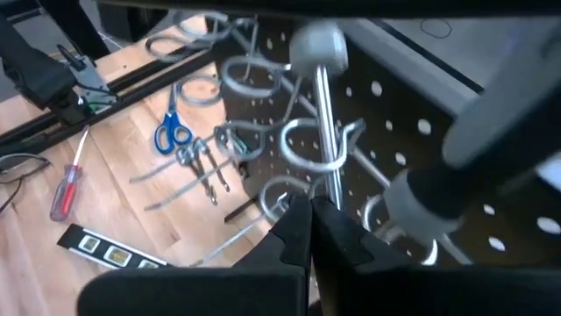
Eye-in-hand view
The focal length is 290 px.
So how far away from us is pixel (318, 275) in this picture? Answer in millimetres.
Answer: ~90 millimetres
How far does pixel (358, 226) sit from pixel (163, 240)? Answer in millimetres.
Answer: ~494 millimetres
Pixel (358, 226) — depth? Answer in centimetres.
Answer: ~7.7 centimetres
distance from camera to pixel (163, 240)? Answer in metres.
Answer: ~0.494 metres
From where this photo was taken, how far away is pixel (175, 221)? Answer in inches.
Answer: ~20.2 inches
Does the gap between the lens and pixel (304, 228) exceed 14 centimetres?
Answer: No
